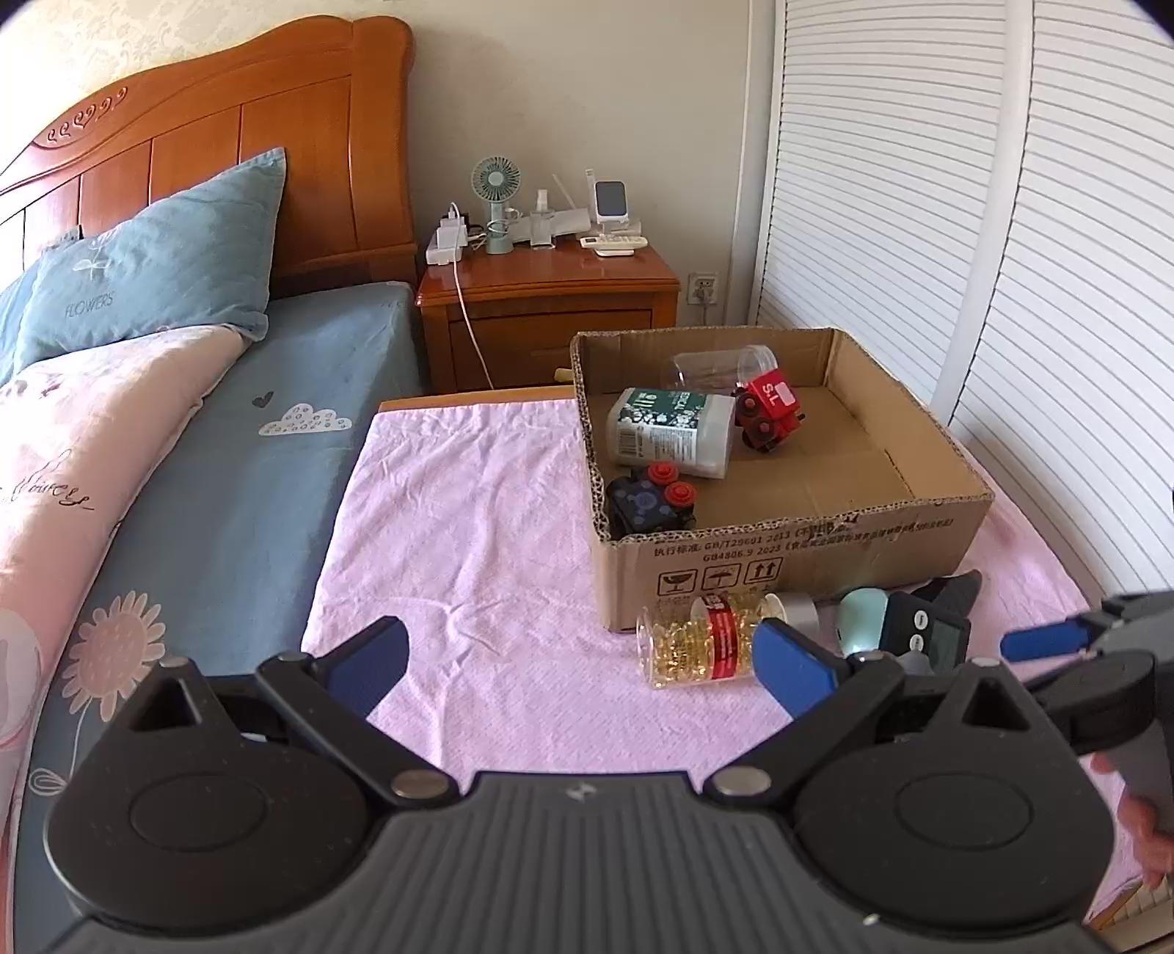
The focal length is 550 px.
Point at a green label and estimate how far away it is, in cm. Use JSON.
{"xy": [672, 434], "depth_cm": 35.6}
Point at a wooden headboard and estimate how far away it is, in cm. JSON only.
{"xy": [219, 139], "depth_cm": 79.4}
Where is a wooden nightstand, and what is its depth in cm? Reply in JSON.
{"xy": [551, 309], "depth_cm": 94.0}
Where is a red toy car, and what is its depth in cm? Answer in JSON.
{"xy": [767, 414], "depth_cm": 39.4}
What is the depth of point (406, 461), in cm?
43.1
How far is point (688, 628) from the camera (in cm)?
26.2
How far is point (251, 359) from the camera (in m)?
0.773
